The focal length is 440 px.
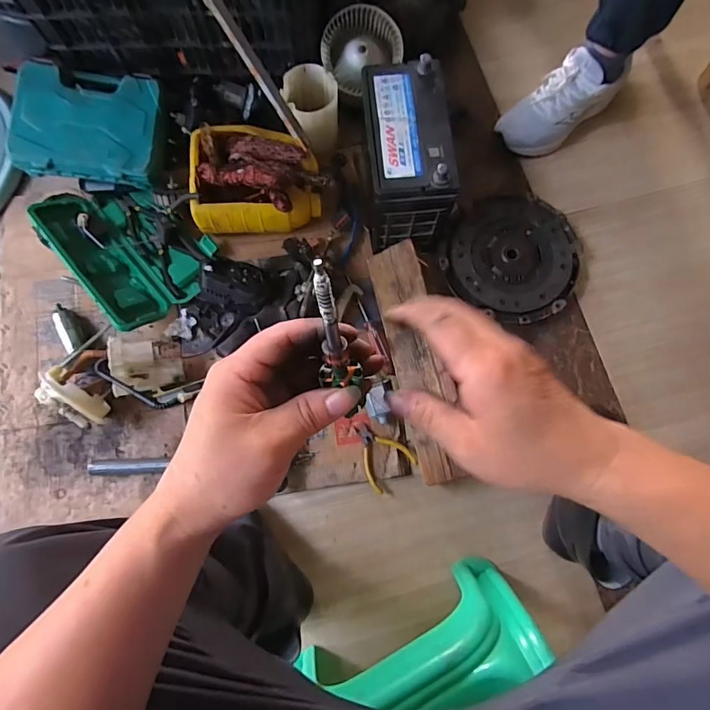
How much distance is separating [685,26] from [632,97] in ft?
0.668

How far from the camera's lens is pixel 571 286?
30.90 inches

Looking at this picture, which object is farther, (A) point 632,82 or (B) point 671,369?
(A) point 632,82

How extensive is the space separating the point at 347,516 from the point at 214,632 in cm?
37.1

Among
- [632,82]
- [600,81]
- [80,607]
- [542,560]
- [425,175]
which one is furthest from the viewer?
[632,82]

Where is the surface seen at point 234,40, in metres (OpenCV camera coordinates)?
(-0.169, -0.440, 0.615)

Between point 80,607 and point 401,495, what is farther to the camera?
point 401,495

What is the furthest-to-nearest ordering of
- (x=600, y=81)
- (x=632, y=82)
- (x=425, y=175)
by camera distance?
(x=632, y=82) → (x=600, y=81) → (x=425, y=175)

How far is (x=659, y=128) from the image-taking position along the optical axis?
2.961ft

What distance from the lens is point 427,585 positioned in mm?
700

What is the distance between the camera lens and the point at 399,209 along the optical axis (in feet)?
2.213

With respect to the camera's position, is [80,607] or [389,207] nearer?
[80,607]

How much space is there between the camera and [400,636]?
0.682 m

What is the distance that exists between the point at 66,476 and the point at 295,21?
85.5cm

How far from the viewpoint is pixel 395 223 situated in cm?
71.3

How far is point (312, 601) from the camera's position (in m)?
0.686

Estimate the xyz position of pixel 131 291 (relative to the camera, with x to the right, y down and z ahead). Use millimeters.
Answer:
(-387, -110, 759)

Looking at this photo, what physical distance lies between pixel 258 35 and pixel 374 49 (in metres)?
0.207

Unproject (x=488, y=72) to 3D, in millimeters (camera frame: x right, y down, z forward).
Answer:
(294, -621, 962)

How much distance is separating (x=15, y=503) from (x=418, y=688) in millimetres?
676

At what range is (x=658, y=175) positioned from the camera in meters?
0.875

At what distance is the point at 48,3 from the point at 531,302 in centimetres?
94.3

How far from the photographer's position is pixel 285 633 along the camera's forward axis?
21.23 inches
